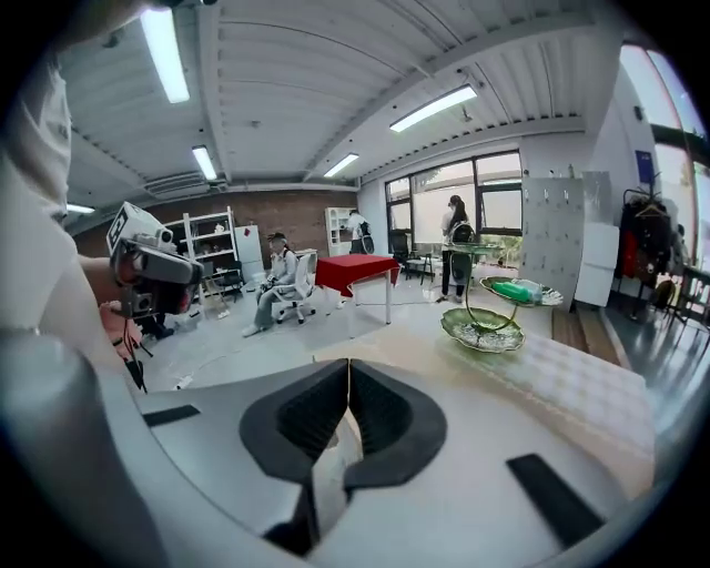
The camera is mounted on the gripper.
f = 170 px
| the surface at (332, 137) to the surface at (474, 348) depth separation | 2.15 m |
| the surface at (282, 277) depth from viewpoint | 2.08 m |
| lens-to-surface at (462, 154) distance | 2.50 m |
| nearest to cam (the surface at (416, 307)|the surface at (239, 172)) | The surface at (416, 307) |
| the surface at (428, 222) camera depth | 3.83 m |
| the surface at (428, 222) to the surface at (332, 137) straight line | 2.87 m |
